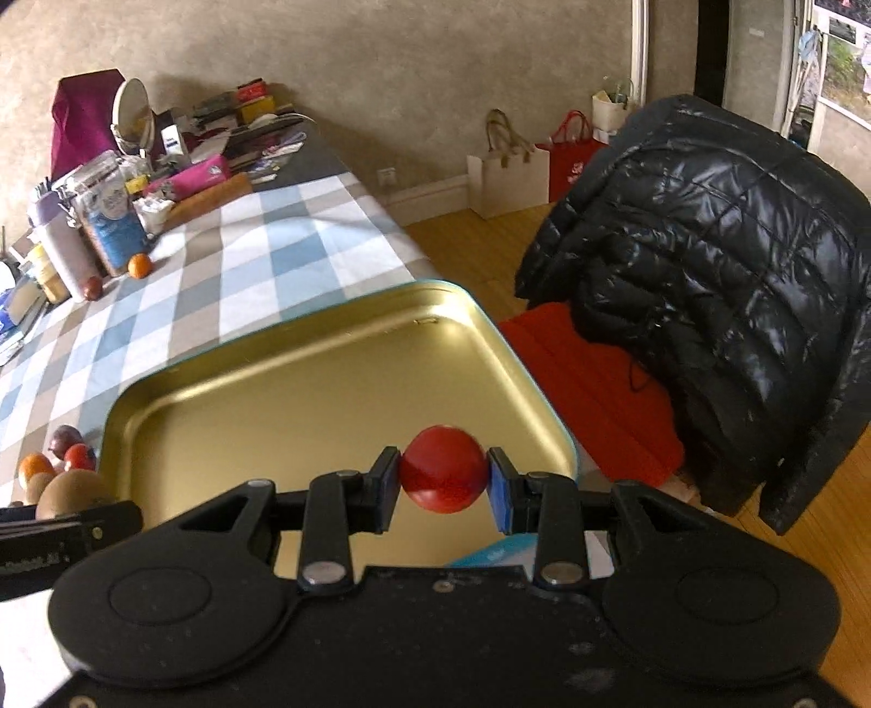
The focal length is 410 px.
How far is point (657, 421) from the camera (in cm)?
54.2
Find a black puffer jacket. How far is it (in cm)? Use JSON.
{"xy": [708, 284], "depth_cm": 51.2}
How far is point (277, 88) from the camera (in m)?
1.250
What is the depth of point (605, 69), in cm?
169.0
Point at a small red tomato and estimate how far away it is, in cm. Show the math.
Position in the image: (443, 473)
Edge pixels: (413, 439), (475, 501)
Size in the image = sqrt((475 - 413)^2 + (501 - 439)^2) = 88 px
Physical size: about 2.8 cm
Depth = focal length * physical size / size in the image = 410 * 2.8 / 88 = 13.0 cm
